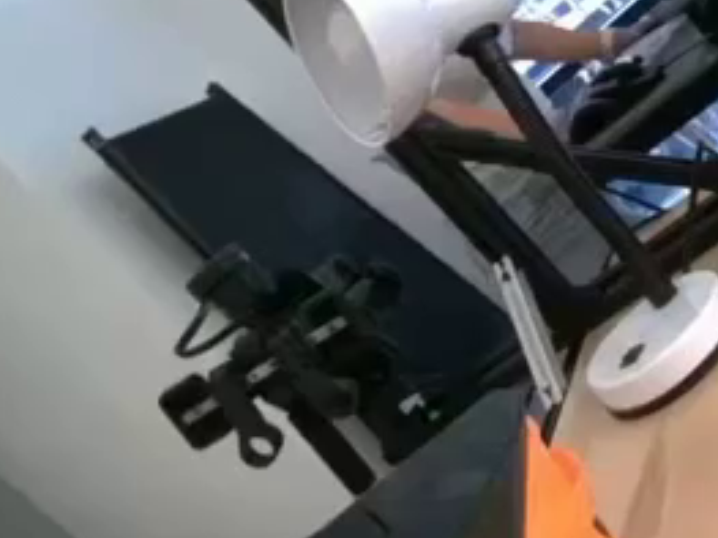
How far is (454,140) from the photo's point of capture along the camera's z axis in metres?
0.79

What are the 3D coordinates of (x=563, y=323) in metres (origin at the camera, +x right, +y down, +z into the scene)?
(0.204, 0.055, 0.874)

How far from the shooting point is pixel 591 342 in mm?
833

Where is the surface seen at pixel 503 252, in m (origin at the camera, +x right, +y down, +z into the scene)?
(0.140, -0.016, 0.854)

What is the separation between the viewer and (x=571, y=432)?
0.70 meters

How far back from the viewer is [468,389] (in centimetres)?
108.9

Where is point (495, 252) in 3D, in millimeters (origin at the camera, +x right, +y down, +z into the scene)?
(133, -16, 857)

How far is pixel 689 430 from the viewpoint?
0.54 m

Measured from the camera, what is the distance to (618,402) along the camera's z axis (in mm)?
643

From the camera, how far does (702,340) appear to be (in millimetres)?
599

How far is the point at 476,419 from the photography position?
96 millimetres

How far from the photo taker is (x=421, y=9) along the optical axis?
1.892ft
